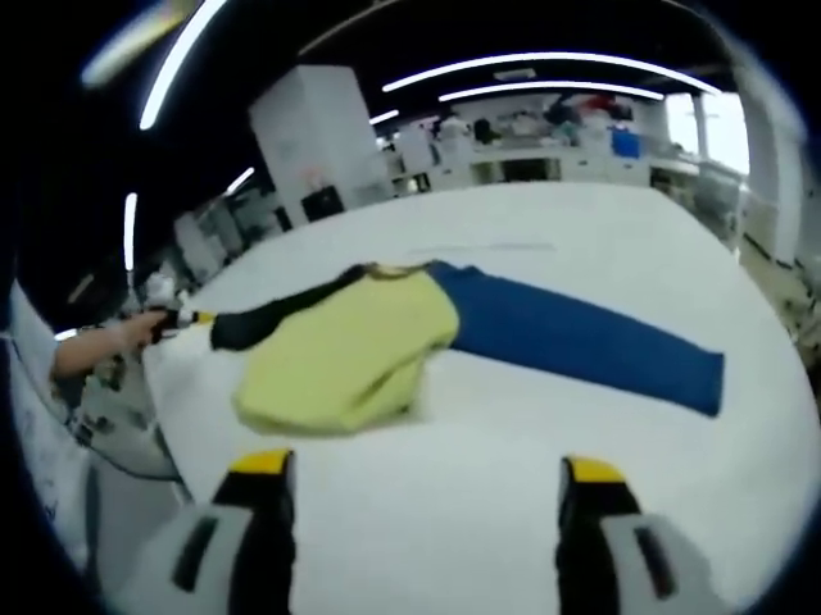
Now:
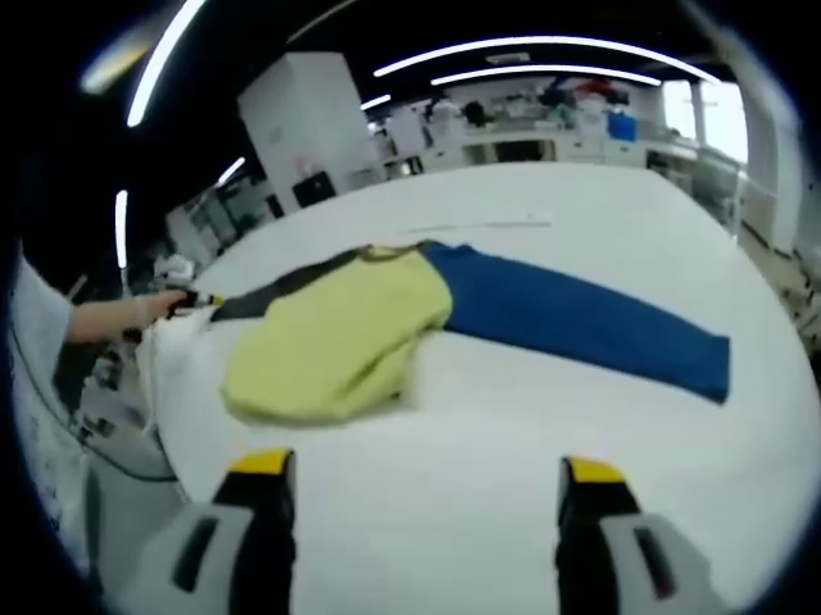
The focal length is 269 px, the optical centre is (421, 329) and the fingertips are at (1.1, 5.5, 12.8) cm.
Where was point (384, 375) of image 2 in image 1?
[393, 390]
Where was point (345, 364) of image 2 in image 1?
[356, 378]
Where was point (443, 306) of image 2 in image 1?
[450, 326]
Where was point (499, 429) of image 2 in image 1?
[502, 442]
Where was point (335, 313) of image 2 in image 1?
[345, 330]
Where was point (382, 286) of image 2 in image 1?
[391, 305]
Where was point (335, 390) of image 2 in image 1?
[346, 402]
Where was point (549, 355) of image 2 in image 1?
[551, 374]
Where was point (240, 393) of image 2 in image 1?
[253, 403]
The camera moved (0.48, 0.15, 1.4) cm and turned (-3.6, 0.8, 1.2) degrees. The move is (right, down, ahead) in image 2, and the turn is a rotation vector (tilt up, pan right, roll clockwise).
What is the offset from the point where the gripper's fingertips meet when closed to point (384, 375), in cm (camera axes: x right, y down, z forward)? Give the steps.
Same point in image 1: (393, 390)
Lens distortion: small
Without the rotation = (393, 390) rotated by (3.6, -0.8, -1.2) degrees = (391, 373)
Parallax in x = 391 - 384 = 7 px, too small to triangulate
Depth by eye ≈ 24.1 cm
Right of the camera = (x - centre x) * depth / focal length = (384 - 421) * 24.1 / 269 = -3.3 cm
Down from the camera = (y - centre y) * depth / focal length = (375 - 329) * 24.1 / 269 = 4.1 cm
Offset = (right, down, depth) - fingertips = (-3.3, 4.1, 24.1) - (1.1, 5.5, 12.8) = (-4.4, -1.4, 11.3) cm
Is that point where the fingertips would close? no
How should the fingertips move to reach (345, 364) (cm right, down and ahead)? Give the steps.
Same point in image 1: (356, 378)
Lens distortion: small
Without the rotation = (356, 378) rotated by (3.6, -0.8, -1.2) degrees = (354, 362)
Parallax in x = 354 - 345 = 9 px, too small to triangulate
Depth by eye ≈ 26.7 cm
Right of the camera ≈ -7.8 cm
Down from the camera ≈ 3.6 cm
Offset = (right, down, depth) - fingertips = (-7.8, 3.6, 26.7) - (1.1, 5.5, 12.8) = (-8.9, -1.9, 13.9) cm
Is that point where the fingertips would close? no
